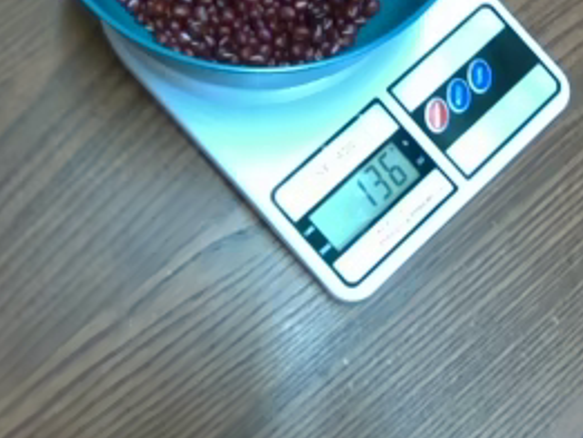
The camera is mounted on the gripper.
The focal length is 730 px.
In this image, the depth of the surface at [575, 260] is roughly 34.3 cm.
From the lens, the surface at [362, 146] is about 32.5 cm away.
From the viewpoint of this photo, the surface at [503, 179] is 34.7 cm away.
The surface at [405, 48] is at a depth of 33.1 cm.
